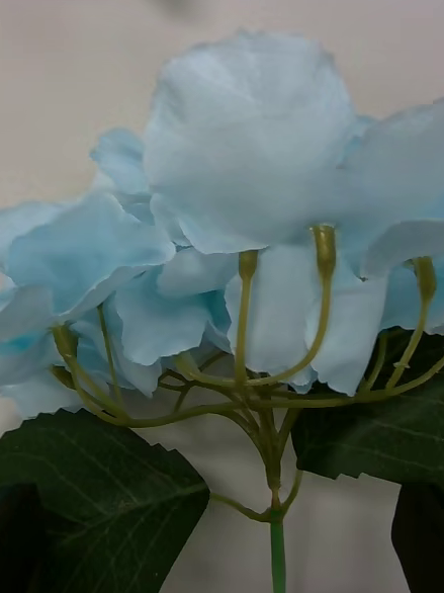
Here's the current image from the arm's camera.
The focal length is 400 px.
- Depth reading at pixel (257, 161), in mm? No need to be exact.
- about 68 millimeters
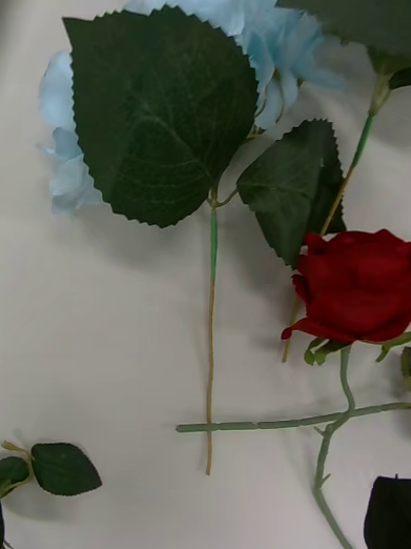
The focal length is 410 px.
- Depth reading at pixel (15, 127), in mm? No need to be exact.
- about 234 millimeters
